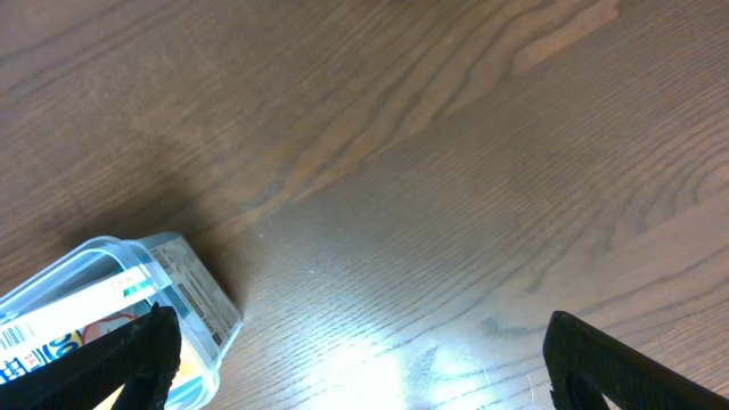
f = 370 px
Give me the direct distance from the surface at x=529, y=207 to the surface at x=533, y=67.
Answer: Approx. 0.121 m
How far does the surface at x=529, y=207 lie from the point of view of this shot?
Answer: Approx. 0.328 m
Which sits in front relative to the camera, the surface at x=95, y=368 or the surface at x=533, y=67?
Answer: The surface at x=95, y=368
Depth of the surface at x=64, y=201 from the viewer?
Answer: Approx. 0.329 m
